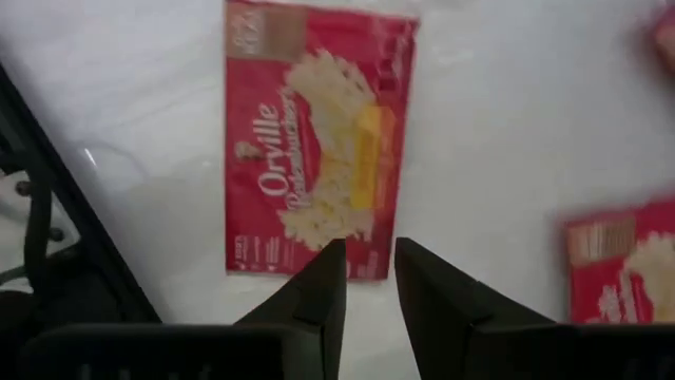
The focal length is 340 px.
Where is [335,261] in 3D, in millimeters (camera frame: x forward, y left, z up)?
(84, 1, -17)

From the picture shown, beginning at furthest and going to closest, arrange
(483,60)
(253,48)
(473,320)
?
(483,60) → (253,48) → (473,320)

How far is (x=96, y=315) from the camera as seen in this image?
0.194 m

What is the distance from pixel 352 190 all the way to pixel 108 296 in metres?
0.161

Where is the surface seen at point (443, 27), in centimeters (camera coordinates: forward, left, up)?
(19.3, -5.9, 9.4)

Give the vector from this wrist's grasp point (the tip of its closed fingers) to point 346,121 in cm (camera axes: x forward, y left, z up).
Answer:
(8.2, 0.7, 5.9)

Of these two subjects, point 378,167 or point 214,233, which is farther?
point 214,233

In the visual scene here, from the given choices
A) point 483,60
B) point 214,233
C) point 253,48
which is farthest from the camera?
point 214,233

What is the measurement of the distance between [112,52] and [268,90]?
0.300ft

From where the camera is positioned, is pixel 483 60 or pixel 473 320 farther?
pixel 483 60

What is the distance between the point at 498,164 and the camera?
0.712 feet

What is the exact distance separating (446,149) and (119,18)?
20.1 cm

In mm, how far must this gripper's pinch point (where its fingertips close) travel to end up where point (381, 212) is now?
102

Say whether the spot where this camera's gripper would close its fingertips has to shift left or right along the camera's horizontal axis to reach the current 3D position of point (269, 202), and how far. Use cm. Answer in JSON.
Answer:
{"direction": "left", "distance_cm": 5.3}

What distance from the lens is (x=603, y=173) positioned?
22.1cm

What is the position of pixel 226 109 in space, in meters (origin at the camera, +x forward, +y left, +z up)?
(0.189, 0.063, 0.047)

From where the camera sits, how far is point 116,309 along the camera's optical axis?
0.701 ft

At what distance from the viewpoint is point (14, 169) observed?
0.618 ft

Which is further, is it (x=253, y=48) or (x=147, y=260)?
(x=147, y=260)

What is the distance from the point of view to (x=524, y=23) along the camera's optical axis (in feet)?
0.636

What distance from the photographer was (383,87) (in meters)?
0.187

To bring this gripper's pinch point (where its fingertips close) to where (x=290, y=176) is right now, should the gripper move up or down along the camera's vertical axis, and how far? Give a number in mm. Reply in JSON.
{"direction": "up", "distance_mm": 29}

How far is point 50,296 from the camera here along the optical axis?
0.176 metres

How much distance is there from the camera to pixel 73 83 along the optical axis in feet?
0.632

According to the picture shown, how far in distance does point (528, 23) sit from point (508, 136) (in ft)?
0.212

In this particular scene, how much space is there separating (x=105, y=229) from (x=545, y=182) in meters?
0.287
